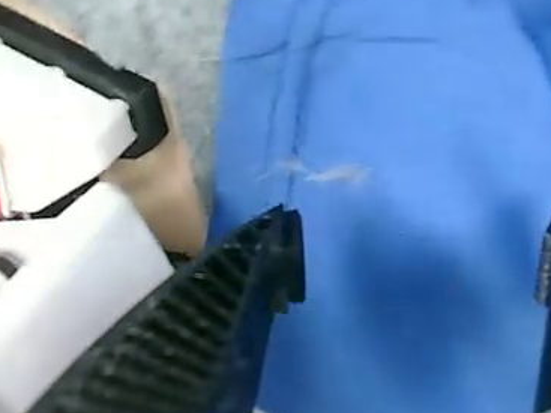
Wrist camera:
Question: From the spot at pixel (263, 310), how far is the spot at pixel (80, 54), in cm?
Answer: The distance separating the spot at pixel (263, 310) and the spot at pixel (80, 54) is roughly 7.3 cm.

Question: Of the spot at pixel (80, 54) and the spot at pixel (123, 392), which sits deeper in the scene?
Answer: Given the spot at pixel (80, 54) and the spot at pixel (123, 392), the farther one from the lens is the spot at pixel (80, 54).

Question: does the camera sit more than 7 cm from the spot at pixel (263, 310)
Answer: yes

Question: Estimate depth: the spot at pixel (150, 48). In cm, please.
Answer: The camera depth at the spot at pixel (150, 48) is 14.6 cm.

